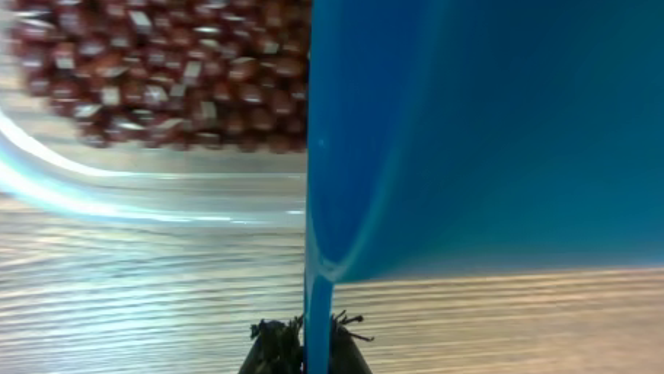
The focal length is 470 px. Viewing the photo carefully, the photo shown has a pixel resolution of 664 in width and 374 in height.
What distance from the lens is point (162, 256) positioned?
0.193 m

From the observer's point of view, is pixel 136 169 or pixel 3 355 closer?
pixel 136 169

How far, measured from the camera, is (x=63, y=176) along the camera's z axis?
172 mm

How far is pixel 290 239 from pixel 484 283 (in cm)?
9.8

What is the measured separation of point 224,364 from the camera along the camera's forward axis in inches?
8.72

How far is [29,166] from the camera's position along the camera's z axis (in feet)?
0.553

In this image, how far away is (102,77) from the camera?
0.386 feet

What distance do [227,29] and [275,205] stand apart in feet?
0.278

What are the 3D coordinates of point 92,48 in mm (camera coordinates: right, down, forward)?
(-60, -35, 116)

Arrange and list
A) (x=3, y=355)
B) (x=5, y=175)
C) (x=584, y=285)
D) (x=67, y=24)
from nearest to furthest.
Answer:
(x=67, y=24) < (x=5, y=175) < (x=3, y=355) < (x=584, y=285)

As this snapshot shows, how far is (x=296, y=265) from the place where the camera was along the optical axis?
20.7cm

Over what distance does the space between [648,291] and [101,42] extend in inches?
11.03

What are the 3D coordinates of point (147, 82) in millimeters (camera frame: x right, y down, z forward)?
(-48, -27, 121)

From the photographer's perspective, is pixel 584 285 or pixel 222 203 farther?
pixel 584 285

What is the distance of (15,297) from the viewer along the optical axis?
0.618 feet

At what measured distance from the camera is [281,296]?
0.212 m

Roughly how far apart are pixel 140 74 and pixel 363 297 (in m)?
0.143

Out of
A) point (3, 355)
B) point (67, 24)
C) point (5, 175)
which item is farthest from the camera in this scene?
point (3, 355)

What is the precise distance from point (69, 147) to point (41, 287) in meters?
0.063

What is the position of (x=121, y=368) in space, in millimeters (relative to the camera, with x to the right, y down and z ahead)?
(-95, 82, 211)

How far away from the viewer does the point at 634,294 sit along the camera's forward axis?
253mm

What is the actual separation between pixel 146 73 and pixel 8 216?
0.100 metres

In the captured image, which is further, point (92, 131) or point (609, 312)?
point (609, 312)
